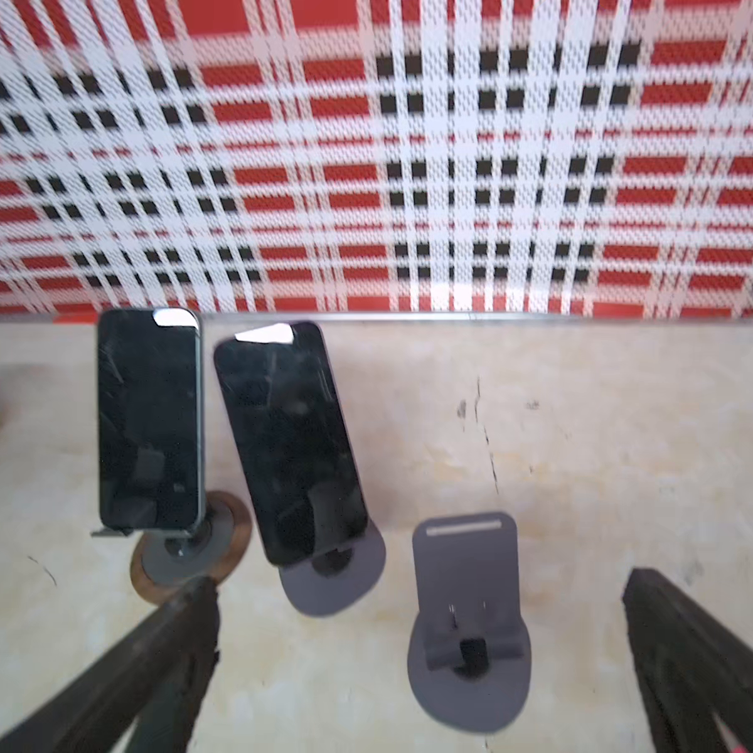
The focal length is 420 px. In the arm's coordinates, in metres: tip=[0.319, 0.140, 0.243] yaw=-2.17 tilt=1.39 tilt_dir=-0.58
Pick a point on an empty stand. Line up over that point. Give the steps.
Empty stand: pixel (463, 554)
Spot straight below the gripper: below the image
Gap right in the image ≈ 0.015 m
Gap up in the image ≈ 0.084 m
Image right, in the arm's axes = (cos(yaw), sin(yaw)) = (cos(-2.17), sin(-2.17)) = (-0.564, -0.826)
Image up, in the arm's axes = (-sin(yaw), cos(yaw)) = (0.826, -0.564)
Move = gap right × image right + gap up × image up = 0.015 × (-0.564, -0.826) + 0.084 × (0.826, -0.564) = (0.061, -0.060) m
Target = tip + move = (0.319, 0.140) + (0.061, -0.060) = (0.380, 0.080) m
Distance to move = √(0.061² + (-0.060)²) = 0.086 m
Already lined up (within 0.02 m)? 0.086 ≥ 0.02, so no
